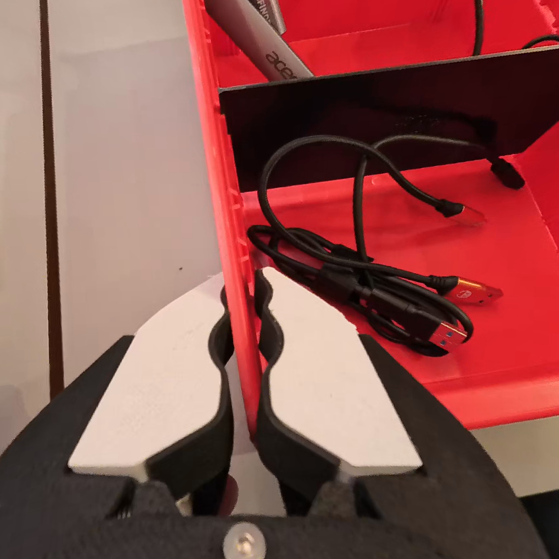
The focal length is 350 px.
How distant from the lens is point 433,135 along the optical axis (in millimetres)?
206

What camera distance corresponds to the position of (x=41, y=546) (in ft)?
0.151

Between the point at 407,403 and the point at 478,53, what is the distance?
211mm

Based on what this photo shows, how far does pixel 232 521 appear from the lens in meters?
0.049

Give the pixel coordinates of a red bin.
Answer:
(227, 175)

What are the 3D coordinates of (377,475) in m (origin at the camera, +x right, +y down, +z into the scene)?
(0.017, 0.035, 0.061)

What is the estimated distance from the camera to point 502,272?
21.9cm

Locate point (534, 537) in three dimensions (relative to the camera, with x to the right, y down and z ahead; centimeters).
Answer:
(3.9, 4.0, 5.5)

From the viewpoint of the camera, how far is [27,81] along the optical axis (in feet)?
0.897

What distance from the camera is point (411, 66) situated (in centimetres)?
16.1

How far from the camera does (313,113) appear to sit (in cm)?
17.2

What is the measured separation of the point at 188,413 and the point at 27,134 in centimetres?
29.0

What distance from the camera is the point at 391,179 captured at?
23.5 centimetres

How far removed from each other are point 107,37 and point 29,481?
341mm

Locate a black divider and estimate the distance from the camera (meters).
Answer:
(416,112), 0.187 meters
